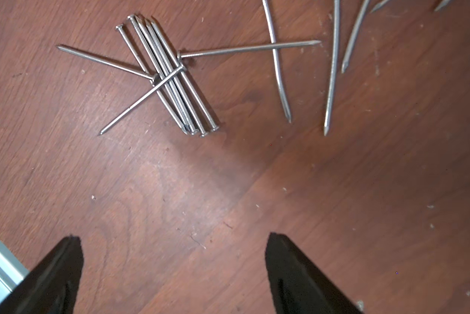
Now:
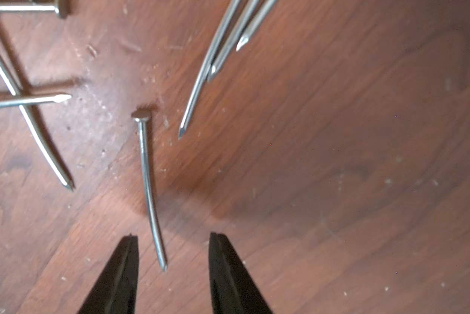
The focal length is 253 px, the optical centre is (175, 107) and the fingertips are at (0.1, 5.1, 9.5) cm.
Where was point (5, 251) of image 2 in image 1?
[216, 174]
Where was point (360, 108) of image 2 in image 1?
out of view
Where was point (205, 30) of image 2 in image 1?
[419, 4]
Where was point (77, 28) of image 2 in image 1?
[323, 3]
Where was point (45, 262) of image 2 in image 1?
[247, 188]
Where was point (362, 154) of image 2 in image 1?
out of view
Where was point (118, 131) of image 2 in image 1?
[335, 77]
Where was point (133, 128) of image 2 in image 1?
[348, 74]
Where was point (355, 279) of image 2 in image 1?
out of view
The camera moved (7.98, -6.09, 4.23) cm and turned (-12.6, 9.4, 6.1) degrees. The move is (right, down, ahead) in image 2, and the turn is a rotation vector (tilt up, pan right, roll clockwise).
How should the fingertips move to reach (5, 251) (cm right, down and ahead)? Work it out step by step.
Match in image 1: (216, 174)
Lens distortion: small
With the camera's turn undone = (216, 174) rotated by (12.6, -9.4, -6.1) degrees = (177, 114)
Shift in x = 177 - 5 = 172 px
Pixels from centre = 177 - 175 = 2 px
Depth = (focal length * move right - pixels from centre * move ahead) / shift = (253 * 7.98 - 2 * 4.23) / 172 = (2018.94 - 8.46) / 172 = 2010.48 / 172 = 11.7 cm
Right of the camera ≈ -7.8 cm
Down from the camera ≈ 6.2 cm
From the fingertips = (right, down, depth) - fingertips = (-7.8, 6.2, 11.7) - (0.1, 5.1, 9.5) = (-7.9, 1.1, 2.2) cm
Is that point where the fingertips would close? no
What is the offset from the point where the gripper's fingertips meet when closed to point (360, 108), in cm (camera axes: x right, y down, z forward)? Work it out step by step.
Match in image 1: out of view, so can't triangulate
Depth ≈ 8.8 cm
Right of the camera = (x - centre x) * depth / focal length = (360 - 175) * 8.8 / 253 = 6.4 cm
Down from the camera = (y - centre y) * depth / focal length = (108 - 107) * 8.8 / 253 = 0.0 cm
From the fingertips = (right, down, depth) - fingertips = (6.4, 0.0, 8.8) - (0.1, 5.1, 9.5) = (6.3, -5.1, -0.7) cm
Is that point where the fingertips would close? no
